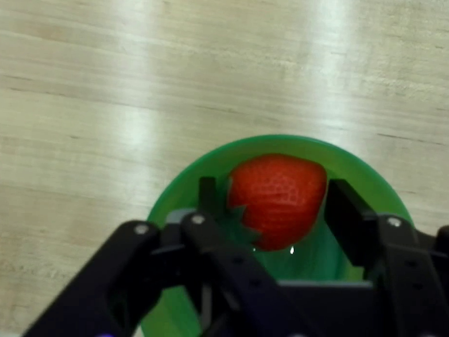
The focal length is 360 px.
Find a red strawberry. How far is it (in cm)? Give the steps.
Position in the image: (278, 187)
Edges: (270, 250), (281, 154)
Apparent size = √((281 - 270)² + (250 - 154)²) = 97 px
Actual size ≈ 4.5 cm
Depth = focal length × actual size / apparent size = 360 × 4.5 / 97 = 16.7 cm
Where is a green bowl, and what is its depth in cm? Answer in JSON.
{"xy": [313, 268], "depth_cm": 18.3}
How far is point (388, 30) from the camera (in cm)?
19.3
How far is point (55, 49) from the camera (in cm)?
19.4
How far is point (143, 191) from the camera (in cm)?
19.5
